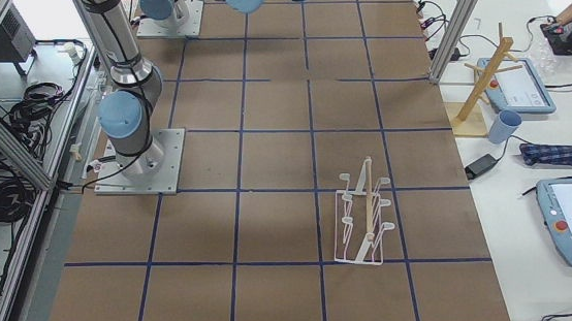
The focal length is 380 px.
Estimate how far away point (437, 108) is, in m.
1.345
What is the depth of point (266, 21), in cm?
158.9
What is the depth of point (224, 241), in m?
1.096
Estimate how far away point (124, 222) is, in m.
1.127
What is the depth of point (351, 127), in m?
1.306
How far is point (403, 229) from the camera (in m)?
1.112
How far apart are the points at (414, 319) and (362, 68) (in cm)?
94.3
